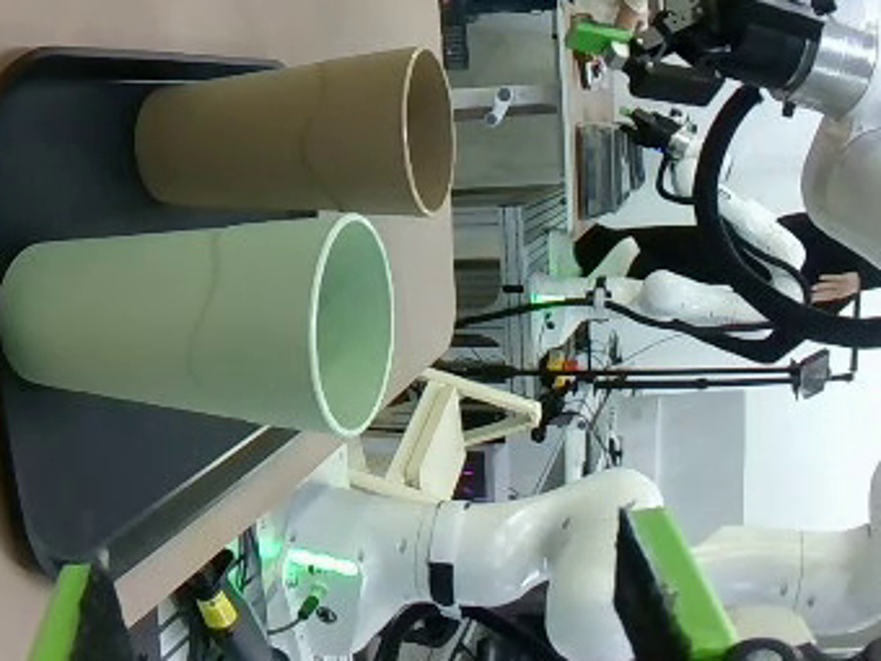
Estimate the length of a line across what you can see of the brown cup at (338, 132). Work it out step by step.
Actual size ≈ 16.7 cm
Edge pixels: (136, 132), (454, 132)
Size in pixels = 454 - 136 = 318 px
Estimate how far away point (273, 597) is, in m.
0.853
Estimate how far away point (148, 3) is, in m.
0.516
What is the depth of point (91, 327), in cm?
34.8
